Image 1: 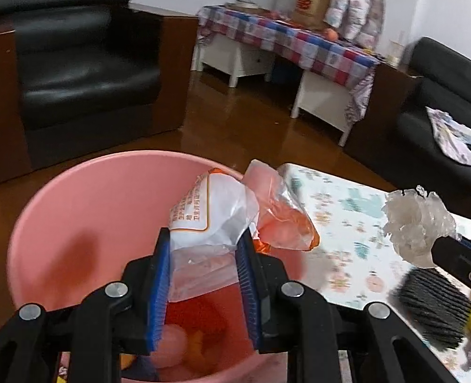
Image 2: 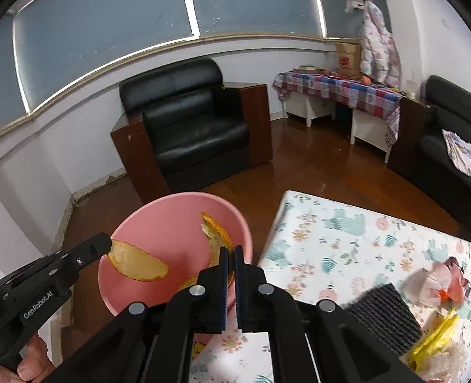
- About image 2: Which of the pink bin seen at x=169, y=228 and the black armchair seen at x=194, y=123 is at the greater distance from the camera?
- The black armchair
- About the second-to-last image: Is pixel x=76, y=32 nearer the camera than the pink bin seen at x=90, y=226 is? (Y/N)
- N
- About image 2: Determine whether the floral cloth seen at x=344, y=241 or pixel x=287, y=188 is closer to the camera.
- The floral cloth seen at x=344, y=241
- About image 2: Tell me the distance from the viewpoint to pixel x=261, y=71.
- 167.0 cm
